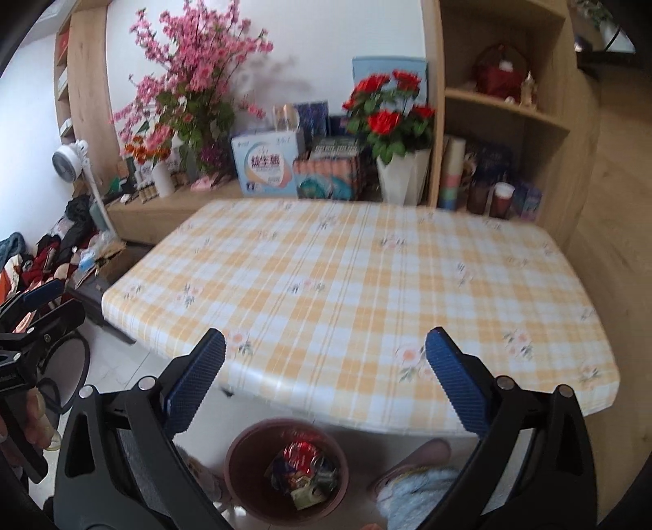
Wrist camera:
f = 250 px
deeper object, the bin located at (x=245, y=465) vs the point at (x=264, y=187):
The point at (x=264, y=187).
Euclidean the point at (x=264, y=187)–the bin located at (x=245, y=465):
35.9 in.
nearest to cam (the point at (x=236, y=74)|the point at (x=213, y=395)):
The point at (x=213, y=395).
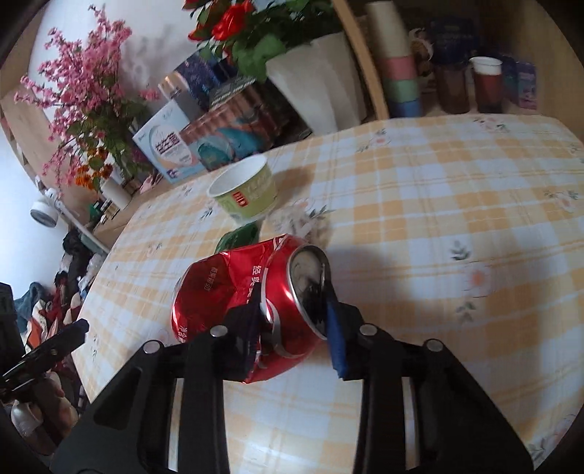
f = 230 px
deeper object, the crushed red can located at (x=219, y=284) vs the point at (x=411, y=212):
The point at (x=411, y=212).
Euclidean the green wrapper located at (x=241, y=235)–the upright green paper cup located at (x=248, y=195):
1.8 in.
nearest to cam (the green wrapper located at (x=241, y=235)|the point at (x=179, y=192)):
The green wrapper located at (x=241, y=235).
